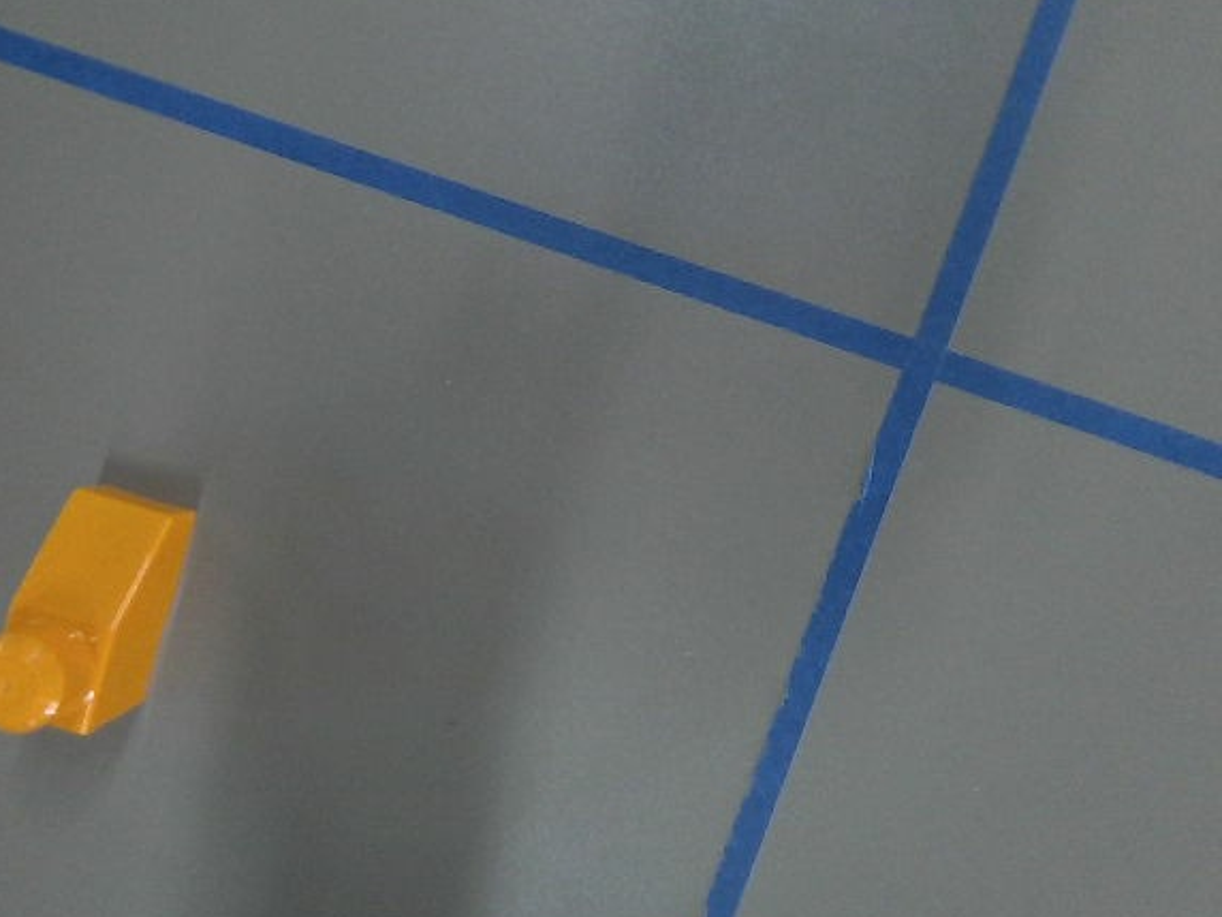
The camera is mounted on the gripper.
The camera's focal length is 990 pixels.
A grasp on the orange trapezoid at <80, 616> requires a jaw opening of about 4.4 cm.
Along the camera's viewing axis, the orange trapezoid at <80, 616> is 27.5 cm out.
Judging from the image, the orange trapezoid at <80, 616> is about 6.8 cm long.
